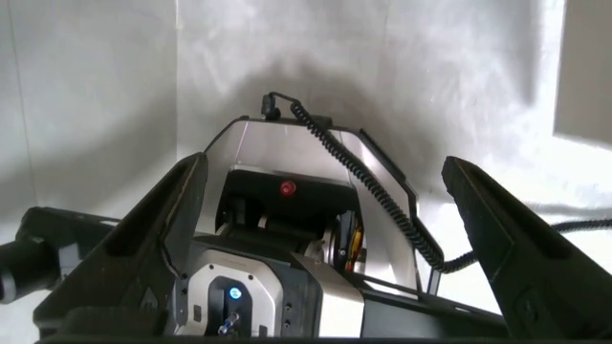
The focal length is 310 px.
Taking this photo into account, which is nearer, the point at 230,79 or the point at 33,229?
the point at 33,229

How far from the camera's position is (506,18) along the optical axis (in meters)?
0.683

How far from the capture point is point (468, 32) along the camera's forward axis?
71.0 centimetres

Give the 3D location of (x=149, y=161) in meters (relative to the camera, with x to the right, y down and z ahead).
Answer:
(-0.438, -0.027, 0.895)

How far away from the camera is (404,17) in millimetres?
731

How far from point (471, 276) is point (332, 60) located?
25.65 inches

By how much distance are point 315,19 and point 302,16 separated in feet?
0.111

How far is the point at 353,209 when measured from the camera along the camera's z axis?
592 mm

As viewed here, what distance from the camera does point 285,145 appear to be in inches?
23.65

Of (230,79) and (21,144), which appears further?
(230,79)

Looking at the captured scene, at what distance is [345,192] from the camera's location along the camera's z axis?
0.587 metres

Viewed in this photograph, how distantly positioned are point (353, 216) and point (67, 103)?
0.632 m

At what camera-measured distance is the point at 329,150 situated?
22.37 inches

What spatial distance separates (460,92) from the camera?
0.739 m

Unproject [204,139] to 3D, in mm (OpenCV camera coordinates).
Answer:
(-307, -101, 978)

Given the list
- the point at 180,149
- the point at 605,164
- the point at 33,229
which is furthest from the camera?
the point at 180,149

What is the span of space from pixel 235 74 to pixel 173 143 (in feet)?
0.990

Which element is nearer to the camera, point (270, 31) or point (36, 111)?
point (36, 111)

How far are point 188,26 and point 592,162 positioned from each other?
3.525ft

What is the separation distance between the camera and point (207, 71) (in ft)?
2.995

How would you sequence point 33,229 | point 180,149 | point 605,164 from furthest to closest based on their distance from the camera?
point 180,149 > point 605,164 > point 33,229

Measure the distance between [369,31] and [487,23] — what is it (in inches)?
10.27

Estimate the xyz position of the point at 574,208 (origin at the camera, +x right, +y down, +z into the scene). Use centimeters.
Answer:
(64.4, 8.9, 72.9)
